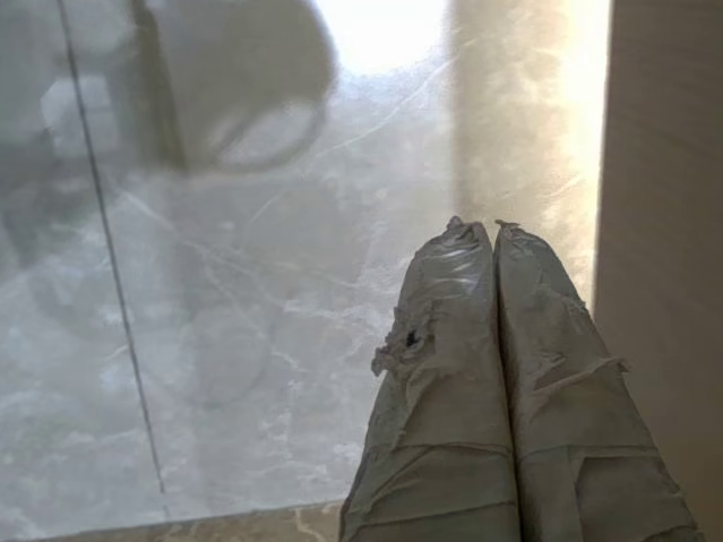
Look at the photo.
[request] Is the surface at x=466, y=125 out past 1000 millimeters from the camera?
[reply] No.
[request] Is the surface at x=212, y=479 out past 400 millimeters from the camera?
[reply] Yes.
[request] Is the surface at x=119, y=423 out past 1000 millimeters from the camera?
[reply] No.
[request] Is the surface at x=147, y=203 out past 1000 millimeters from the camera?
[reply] No.
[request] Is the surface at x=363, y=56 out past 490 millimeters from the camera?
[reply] Yes.
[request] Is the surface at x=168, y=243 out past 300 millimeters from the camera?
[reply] Yes.
